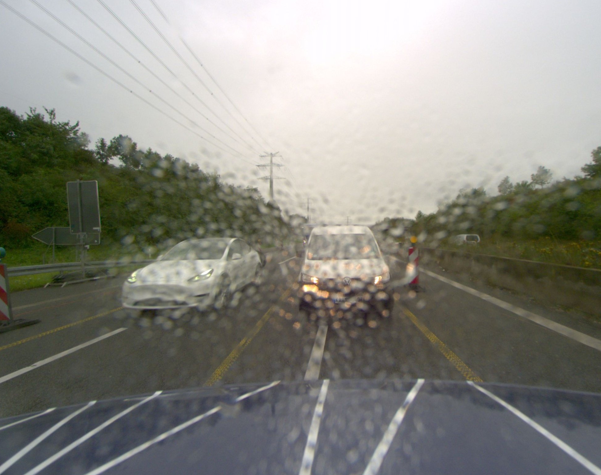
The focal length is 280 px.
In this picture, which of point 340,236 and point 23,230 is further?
point 23,230

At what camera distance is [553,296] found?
531 centimetres

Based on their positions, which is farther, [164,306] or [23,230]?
[23,230]

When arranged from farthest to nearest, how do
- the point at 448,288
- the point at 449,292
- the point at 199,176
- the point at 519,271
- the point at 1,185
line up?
the point at 199,176 → the point at 1,185 → the point at 448,288 → the point at 449,292 → the point at 519,271

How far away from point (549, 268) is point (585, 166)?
71.1m

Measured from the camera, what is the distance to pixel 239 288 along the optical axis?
23.9 feet

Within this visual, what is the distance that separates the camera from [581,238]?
39008 mm

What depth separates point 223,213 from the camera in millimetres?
51760

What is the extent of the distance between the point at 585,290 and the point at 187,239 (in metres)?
37.2

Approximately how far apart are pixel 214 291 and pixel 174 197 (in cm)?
4104

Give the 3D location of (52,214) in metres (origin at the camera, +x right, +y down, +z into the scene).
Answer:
(-22.16, -2.05, 27.62)

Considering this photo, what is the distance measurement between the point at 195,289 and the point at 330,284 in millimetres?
2708

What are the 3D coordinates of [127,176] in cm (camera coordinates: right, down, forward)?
(-2297, -810, 4026)

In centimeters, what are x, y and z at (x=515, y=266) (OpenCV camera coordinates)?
(558, 74, 670)

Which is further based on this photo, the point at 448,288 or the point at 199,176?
the point at 199,176

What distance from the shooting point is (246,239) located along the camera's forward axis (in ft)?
163

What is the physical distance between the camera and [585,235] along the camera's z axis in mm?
38625

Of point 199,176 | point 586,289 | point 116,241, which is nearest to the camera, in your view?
point 586,289

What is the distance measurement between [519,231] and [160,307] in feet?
200

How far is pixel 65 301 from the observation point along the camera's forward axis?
8775mm

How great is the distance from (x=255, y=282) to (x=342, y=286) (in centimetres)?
461

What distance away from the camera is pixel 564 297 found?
200 inches

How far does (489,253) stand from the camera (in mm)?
8987
